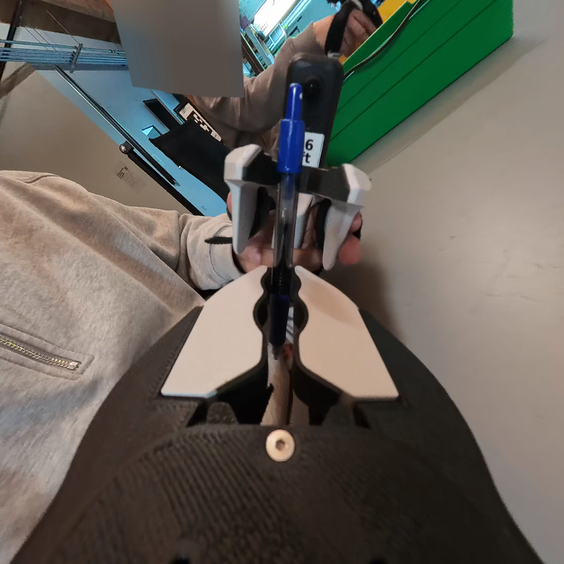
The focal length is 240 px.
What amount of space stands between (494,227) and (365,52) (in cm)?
50.0

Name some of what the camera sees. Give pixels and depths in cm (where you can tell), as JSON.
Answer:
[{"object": "pen", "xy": [290, 146], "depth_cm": 9.6}, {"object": "grey sweatshirt sleeve", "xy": [91, 244]}, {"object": "green bin", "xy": [412, 76], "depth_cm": 33.0}]

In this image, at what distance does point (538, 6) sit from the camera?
31.4 cm

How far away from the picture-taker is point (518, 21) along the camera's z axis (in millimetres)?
323

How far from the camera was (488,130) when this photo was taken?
23.0 centimetres

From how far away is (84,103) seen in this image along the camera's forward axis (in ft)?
10.758

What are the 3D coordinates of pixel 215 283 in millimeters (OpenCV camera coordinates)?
(-105, 2, 375)

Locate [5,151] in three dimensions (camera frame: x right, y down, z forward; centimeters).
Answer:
(-396.1, -186.8, 338.5)

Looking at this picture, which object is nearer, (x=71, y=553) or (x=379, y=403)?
(x=71, y=553)

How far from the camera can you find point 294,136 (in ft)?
0.310

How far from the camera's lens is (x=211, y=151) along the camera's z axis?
3.837 feet

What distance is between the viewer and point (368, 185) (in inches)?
4.08

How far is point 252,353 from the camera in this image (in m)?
0.076

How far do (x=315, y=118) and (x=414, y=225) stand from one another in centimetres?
12.8

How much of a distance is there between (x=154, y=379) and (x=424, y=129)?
39.9 cm

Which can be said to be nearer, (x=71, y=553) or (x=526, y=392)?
(x=71, y=553)

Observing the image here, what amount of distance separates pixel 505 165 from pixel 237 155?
222 millimetres

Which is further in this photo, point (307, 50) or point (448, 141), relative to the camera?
point (307, 50)
